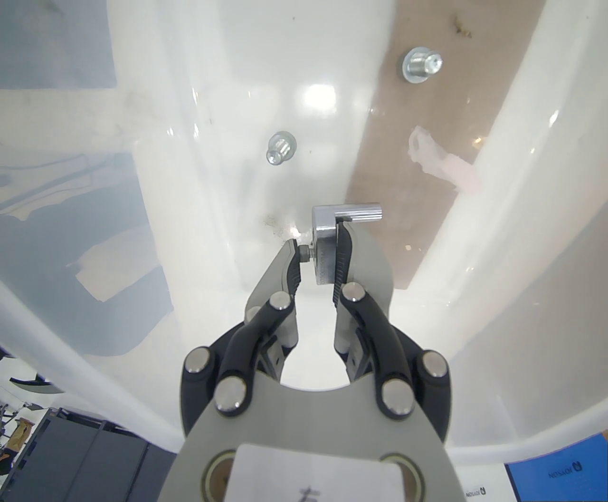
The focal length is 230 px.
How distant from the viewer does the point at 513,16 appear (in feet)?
0.262

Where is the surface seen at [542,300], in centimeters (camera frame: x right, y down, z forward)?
(16.8, 4.4, 16.2)

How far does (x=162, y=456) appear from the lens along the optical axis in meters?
2.456

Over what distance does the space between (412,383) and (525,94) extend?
129mm

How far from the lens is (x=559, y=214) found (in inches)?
5.32

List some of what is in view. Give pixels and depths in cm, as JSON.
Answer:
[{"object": "pale plastic clip", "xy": [441, 161], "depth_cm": 11.6}, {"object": "glossy bin", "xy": [523, 141], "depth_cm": 10.9}]

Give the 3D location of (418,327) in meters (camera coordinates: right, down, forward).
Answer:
(0.097, 0.079, 0.210)

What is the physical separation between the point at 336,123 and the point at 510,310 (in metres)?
0.207

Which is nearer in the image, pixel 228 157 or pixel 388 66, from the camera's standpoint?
pixel 388 66

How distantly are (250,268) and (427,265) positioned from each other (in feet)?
0.411

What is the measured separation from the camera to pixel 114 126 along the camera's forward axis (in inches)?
4.10

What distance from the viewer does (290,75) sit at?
9.4 centimetres

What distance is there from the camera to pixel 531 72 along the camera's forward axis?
0.299 feet

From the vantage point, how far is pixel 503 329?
190 mm

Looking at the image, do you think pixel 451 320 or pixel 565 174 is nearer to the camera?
pixel 565 174

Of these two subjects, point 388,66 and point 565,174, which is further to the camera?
point 565,174

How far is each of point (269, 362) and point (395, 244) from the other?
10.7 centimetres

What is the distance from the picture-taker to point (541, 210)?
0.439 feet
